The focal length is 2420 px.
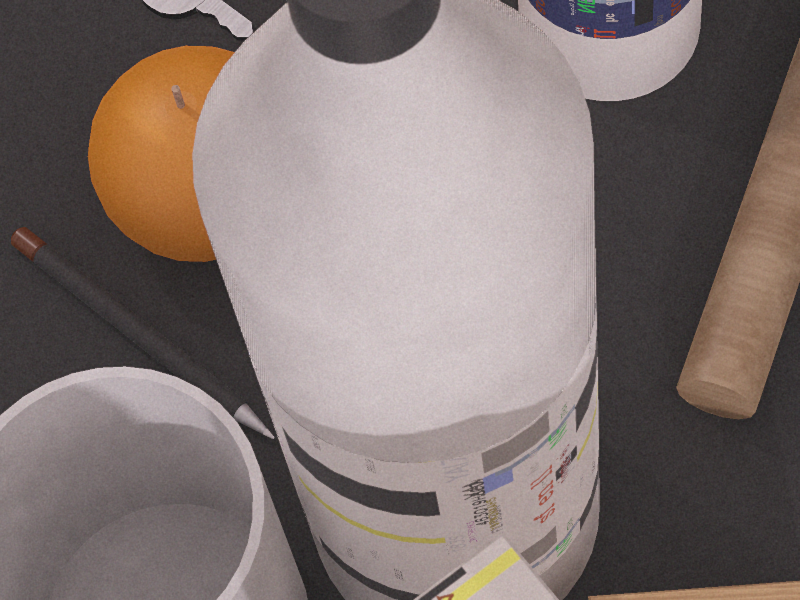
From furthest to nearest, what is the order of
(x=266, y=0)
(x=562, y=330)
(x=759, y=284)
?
(x=266, y=0)
(x=759, y=284)
(x=562, y=330)

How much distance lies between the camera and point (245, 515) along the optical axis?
73.1cm

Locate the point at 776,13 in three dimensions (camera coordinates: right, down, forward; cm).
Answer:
(12.5, -9.5, 80.4)

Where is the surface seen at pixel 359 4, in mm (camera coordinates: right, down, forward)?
(-8, -55, 454)

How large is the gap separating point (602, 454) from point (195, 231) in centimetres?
14.2

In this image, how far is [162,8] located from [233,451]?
21.2 cm

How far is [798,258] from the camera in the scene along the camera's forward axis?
2.442ft

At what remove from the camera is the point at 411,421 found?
21.96 inches

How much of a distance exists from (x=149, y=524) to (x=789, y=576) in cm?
19.4

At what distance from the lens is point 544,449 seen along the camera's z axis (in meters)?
0.607

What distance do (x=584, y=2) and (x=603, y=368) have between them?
0.372 feet

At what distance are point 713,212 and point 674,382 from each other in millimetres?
60

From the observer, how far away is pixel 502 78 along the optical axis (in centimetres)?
49.6

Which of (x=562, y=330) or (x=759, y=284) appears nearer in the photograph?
(x=562, y=330)

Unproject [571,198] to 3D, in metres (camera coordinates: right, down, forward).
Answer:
(0.037, -0.022, 0.517)

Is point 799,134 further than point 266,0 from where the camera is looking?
No

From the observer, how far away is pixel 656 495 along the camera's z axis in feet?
2.419

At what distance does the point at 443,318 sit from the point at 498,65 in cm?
5.5

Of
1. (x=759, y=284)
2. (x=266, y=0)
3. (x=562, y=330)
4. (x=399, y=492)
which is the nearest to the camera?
(x=562, y=330)

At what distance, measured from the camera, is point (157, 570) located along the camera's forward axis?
73.6 cm

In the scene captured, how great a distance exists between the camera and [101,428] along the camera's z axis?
68.4 cm

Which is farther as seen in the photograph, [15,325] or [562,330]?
[15,325]

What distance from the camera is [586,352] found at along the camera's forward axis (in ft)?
1.943
